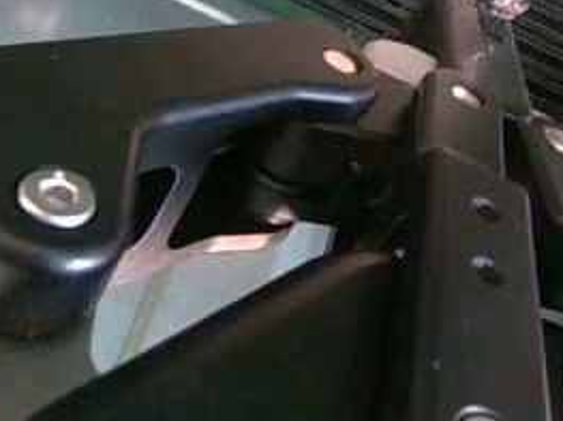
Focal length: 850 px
range to the spot at pixel column 362, row 97 ... 4 inches
measured depth of the spot at pixel column 437, row 323 ... 3 inches
farther one between the spot at pixel column 97, row 58 and the spot at pixel column 469, row 375 ... the spot at pixel column 97, row 58
camera range to the spot at pixel column 347, row 317 ... 3 inches
true distance the spot at pixel column 362, row 97 to the spot at pixel column 11, row 219 ... 2 inches
distance from camera to the spot at pixel column 433, row 272 ... 3 inches
viewer distance to the spot at pixel column 11, row 219 ... 3 inches
the spot at pixel column 469, row 375 to the spot at pixel column 97, row 58 dist ... 2 inches
